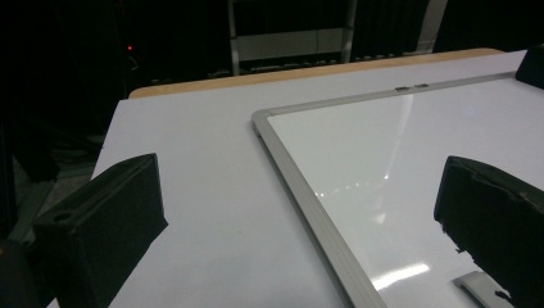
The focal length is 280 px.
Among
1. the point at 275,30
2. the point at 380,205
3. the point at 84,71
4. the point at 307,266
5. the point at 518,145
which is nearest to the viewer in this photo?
the point at 307,266

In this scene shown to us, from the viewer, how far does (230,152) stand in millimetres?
292

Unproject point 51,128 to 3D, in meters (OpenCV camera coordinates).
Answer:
(-0.948, -0.109, 1.188)

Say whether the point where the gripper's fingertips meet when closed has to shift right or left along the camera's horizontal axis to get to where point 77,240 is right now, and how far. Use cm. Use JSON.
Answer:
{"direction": "left", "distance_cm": 4.9}

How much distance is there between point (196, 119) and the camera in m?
0.351

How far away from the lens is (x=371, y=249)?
185 millimetres

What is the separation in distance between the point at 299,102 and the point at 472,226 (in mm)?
320

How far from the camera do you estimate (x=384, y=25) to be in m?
1.902

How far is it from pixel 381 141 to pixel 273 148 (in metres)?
0.111

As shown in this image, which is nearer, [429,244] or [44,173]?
[429,244]

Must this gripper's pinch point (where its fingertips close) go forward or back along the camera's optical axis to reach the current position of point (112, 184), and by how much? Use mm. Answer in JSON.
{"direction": "back", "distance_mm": 44}

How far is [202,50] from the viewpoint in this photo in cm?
174.4

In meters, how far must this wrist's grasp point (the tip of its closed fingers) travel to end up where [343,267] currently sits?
0.090

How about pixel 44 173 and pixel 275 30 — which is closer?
pixel 44 173

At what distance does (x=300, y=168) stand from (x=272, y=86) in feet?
0.711

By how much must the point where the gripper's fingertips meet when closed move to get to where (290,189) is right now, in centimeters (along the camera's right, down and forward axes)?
(0.6, 2.1, 11.6)

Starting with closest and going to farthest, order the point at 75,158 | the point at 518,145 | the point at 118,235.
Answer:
the point at 118,235
the point at 518,145
the point at 75,158

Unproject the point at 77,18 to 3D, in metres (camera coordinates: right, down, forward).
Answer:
(-0.620, -0.432, 0.879)

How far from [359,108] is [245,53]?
1569 millimetres

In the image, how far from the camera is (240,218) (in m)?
0.217

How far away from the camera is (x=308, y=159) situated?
264 millimetres

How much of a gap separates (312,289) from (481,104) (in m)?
0.333

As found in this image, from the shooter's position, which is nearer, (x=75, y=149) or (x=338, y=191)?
(x=338, y=191)

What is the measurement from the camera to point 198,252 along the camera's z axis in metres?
0.193

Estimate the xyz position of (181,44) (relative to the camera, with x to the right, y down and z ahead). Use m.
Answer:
(-0.568, -0.690, 1.740)

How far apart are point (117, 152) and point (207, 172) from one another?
11.1cm

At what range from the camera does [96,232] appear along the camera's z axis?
6.1 centimetres
